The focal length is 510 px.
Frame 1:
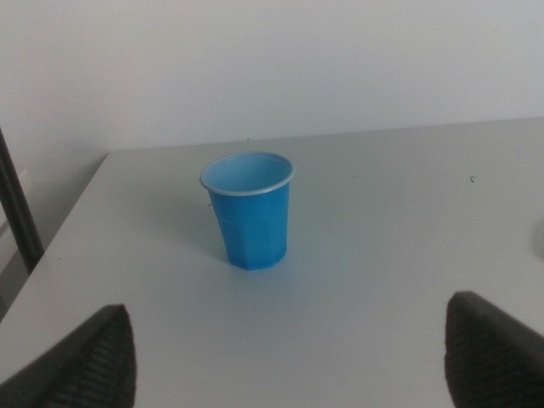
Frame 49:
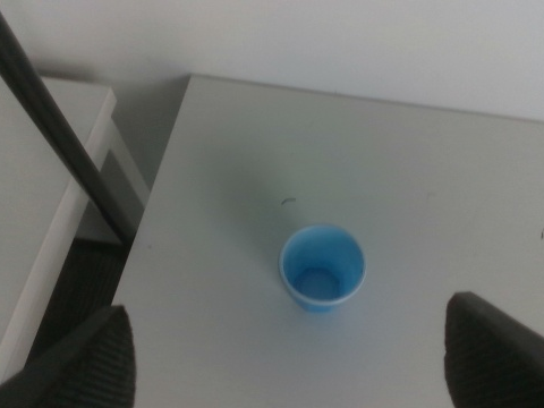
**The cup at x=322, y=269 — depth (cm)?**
50.8cm

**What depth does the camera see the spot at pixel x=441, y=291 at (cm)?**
49.6cm

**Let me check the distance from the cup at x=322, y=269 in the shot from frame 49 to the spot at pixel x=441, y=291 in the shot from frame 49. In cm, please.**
11.6cm

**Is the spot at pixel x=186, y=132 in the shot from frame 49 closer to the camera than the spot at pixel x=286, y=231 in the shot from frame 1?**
nope

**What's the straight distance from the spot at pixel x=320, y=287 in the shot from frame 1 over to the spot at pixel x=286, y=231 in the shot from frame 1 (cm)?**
5.9cm

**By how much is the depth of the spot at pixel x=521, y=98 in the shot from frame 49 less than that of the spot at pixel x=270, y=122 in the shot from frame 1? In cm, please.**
9.8cm

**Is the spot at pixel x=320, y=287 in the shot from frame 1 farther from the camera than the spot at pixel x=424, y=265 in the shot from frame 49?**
nope

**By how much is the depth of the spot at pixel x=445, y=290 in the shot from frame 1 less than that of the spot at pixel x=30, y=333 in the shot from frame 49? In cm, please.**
13.0cm

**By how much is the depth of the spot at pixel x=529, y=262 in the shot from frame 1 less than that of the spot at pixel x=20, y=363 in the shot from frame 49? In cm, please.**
10.5cm

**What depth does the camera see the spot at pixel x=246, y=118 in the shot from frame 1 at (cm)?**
65.8cm

